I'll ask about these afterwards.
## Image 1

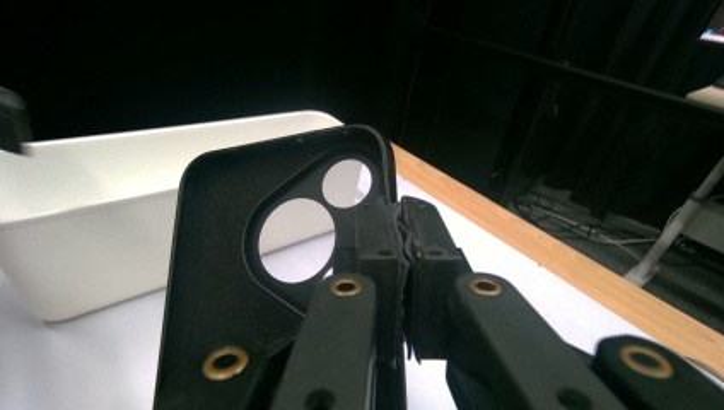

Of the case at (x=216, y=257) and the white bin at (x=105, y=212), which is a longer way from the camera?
white bin

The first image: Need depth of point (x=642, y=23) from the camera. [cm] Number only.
161.1

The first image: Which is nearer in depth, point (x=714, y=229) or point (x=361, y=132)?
point (x=361, y=132)

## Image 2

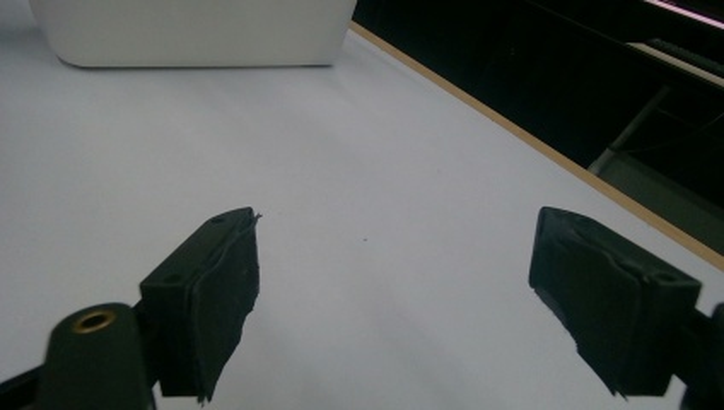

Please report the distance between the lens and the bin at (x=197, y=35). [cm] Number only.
30.9

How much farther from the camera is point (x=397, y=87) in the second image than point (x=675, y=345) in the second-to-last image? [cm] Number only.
10.4

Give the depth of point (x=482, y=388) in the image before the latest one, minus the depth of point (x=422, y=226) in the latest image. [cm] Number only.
-19.9

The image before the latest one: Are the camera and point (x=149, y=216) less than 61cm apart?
yes

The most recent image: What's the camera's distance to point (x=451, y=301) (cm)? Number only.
21.5

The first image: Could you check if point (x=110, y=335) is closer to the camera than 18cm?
no

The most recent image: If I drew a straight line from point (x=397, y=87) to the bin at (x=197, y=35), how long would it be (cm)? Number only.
22.6

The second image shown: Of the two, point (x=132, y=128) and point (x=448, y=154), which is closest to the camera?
point (x=132, y=128)

